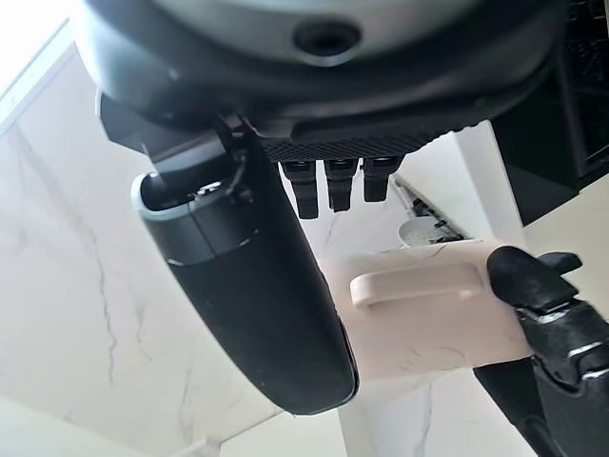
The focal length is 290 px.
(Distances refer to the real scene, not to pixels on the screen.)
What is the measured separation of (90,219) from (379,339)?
637 mm

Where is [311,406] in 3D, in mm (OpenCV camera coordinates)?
(2, 49, 84)

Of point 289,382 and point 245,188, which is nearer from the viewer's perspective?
point 245,188

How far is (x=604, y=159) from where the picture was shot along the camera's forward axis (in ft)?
1.301

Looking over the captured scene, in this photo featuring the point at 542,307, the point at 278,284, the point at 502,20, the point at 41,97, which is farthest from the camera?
the point at 41,97

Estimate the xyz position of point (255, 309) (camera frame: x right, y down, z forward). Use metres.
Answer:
(-0.011, 0.016, 0.065)

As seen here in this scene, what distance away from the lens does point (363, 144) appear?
0.077 m

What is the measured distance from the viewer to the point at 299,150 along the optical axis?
0.081 m

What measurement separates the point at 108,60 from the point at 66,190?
25.77 inches

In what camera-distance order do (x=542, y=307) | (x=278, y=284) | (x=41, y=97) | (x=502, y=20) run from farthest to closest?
(x=41, y=97)
(x=542, y=307)
(x=278, y=284)
(x=502, y=20)

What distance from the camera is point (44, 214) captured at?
1.828 ft

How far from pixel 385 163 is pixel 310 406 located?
0.099 metres

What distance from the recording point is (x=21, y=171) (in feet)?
1.690

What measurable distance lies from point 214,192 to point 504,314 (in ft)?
0.508

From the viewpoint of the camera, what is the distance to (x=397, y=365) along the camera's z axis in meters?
0.142

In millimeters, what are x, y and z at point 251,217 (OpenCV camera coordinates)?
(-10, -4, 56)

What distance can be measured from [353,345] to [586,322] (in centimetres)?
9.9

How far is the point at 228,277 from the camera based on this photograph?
0.196ft

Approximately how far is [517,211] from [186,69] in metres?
0.455

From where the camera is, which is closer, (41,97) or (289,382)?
(289,382)

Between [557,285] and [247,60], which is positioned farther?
[557,285]

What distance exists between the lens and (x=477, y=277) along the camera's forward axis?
14.2 cm

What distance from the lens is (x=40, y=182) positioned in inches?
20.87
